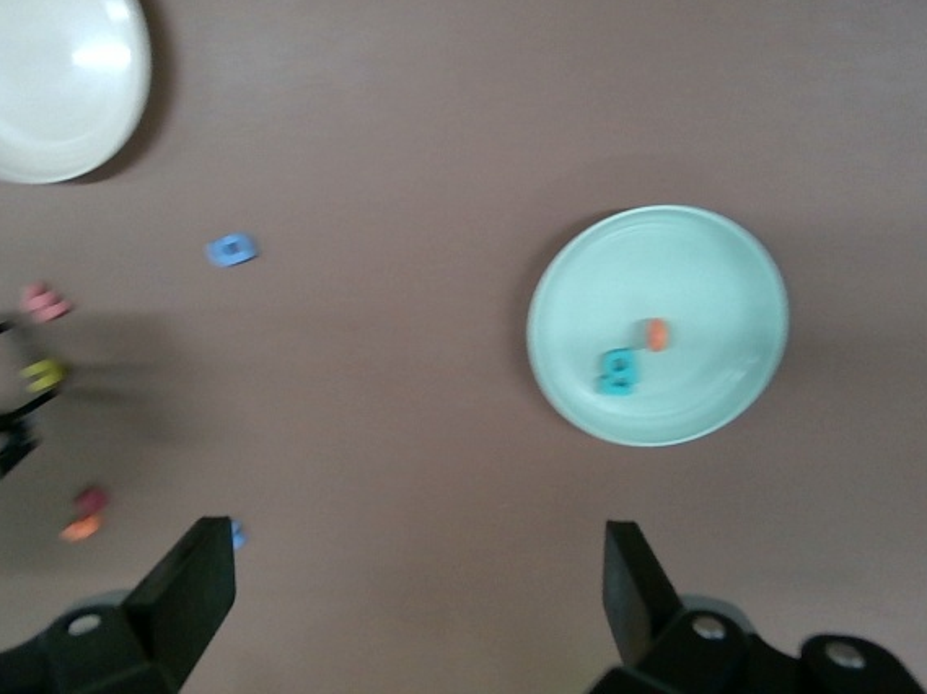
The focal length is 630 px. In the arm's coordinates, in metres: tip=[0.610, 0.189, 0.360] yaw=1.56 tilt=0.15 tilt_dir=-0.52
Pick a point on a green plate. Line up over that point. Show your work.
Green plate: at (678, 263)
Spot straight below the gripper: (480, 271)
Offset right in the image ≈ 0.157 m
Offset up in the image ≈ 0.009 m
Image right, in the arm's axes = (cos(yaw), sin(yaw)) = (cos(1.56), sin(1.56)) = (0.011, 1.000)
Image up, in the arm's axes = (-sin(yaw), cos(yaw)) = (-1.000, 0.011)
Move = offset right · image right + offset up · image up = 0.157 · (0.011, 1.000) + 0.009 · (-1.000, 0.011) = (-0.007, 0.157) m
Goal = tip + move = (0.610, 0.189) + (-0.007, 0.157) = (0.603, 0.346) m
Distance to move = √((-0.007)² + 0.157²) = 0.157 m
Lined up already (within 0.02 m)? 0.157 ≥ 0.02, so no
